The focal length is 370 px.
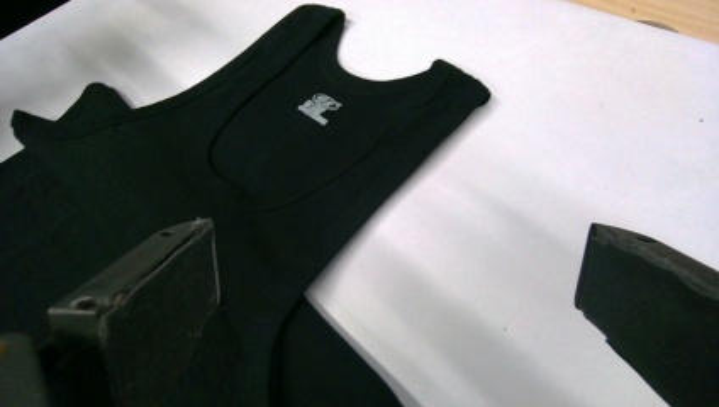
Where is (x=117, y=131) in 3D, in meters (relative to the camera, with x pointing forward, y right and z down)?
(0.305, -0.201, -0.060)

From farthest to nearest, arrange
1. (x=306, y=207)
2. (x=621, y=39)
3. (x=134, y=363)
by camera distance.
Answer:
(x=621, y=39) > (x=306, y=207) > (x=134, y=363)

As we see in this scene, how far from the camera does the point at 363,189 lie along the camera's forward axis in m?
0.232

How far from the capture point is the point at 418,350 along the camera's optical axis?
182mm

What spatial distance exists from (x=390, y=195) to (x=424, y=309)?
0.072m

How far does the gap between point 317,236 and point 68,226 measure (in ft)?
0.628

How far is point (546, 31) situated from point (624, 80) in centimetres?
7.0

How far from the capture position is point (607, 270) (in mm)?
82

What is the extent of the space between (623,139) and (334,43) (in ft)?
0.735

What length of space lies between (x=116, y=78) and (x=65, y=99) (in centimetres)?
5.2

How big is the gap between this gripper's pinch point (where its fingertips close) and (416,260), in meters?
0.099

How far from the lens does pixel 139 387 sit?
0.062 metres

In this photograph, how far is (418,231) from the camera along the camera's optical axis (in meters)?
0.214

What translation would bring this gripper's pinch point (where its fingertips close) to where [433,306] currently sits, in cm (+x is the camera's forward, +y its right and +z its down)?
(7.9, 3.0, 4.7)

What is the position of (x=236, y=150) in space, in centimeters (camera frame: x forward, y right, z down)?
(27.0, -9.0, -3.9)

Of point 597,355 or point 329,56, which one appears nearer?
point 597,355

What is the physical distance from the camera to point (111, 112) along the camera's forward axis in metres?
0.319

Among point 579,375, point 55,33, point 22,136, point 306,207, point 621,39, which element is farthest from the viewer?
point 55,33

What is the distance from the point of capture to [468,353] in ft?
0.581

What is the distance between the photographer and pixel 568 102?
0.241 m

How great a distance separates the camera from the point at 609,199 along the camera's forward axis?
8.00 inches

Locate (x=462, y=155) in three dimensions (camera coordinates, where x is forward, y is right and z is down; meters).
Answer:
(0.235, 0.066, -0.031)

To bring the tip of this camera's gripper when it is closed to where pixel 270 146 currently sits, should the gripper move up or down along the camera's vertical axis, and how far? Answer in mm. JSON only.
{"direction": "up", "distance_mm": 47}

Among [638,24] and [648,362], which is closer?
[648,362]

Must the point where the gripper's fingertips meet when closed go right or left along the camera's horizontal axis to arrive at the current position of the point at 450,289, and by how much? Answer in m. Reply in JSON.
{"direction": "right", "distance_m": 0.039}

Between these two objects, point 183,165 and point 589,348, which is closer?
point 589,348

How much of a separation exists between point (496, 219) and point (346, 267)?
0.089 m
